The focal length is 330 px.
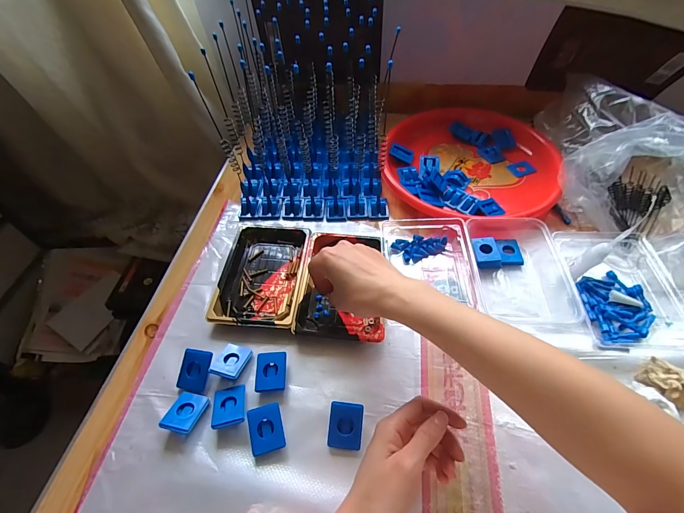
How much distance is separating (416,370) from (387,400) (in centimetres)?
4.9

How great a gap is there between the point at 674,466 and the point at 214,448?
1.223 feet

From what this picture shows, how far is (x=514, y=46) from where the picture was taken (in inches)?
24.58

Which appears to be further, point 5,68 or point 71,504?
point 5,68

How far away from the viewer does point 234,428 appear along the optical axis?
0.362m

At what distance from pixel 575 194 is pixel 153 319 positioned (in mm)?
648

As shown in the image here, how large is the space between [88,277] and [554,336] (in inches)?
45.34

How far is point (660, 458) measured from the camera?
20.9cm

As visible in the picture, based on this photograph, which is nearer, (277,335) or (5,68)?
(277,335)

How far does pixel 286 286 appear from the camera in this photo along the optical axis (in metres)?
0.467

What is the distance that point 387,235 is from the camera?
1.687ft

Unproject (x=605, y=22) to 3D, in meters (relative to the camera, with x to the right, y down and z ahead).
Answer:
(0.420, -0.372, 0.530)

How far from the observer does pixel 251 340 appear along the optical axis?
0.420m

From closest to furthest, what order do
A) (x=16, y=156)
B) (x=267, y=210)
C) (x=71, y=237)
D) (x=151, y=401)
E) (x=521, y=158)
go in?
(x=151, y=401) → (x=267, y=210) → (x=521, y=158) → (x=16, y=156) → (x=71, y=237)

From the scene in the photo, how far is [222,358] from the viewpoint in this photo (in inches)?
15.51

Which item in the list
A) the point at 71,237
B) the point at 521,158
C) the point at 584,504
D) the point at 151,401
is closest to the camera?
the point at 584,504

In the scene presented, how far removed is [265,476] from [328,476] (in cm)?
6.2

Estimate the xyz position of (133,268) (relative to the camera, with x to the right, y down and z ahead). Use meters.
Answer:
(-0.570, 0.034, 0.915)

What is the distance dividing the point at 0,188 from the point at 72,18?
544 millimetres

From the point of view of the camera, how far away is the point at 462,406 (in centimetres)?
36.4

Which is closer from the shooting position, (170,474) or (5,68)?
(170,474)

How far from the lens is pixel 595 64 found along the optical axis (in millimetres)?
607

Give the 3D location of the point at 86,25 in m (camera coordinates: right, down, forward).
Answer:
(-0.458, -0.414, 0.599)
